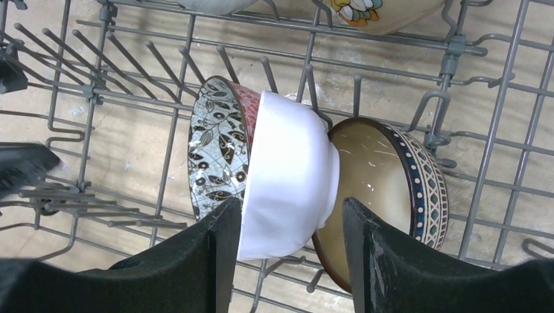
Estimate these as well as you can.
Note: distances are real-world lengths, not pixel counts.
distance the spot at pixel (229, 75) to the spot at pixel (14, 21) - 27.1 centimeters
distance the spot at pixel (123, 176) to the spot at pixel (266, 173) - 25.2 centimeters
distance the spot at pixel (231, 74) to the spot at pixel (306, 20) - 8.5 centimeters
depth to the spot at pixel (14, 21) - 38.7 centimeters
farther from camera (the spot at pixel (123, 176) vs the spot at pixel (266, 173)) - the spot at pixel (123, 176)
